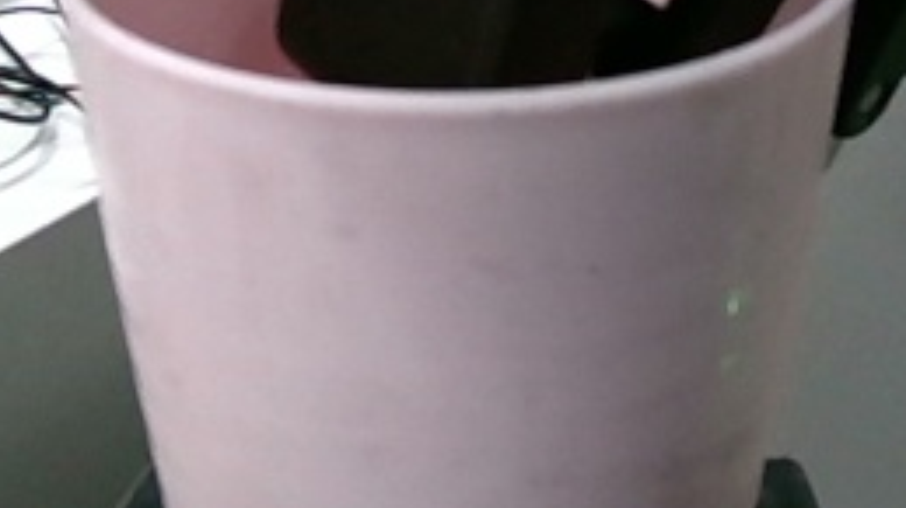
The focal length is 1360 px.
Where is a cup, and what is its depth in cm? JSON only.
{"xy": [463, 338], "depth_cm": 9.6}
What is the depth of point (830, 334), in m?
0.779
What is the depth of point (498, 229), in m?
0.092
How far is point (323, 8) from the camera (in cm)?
12.3
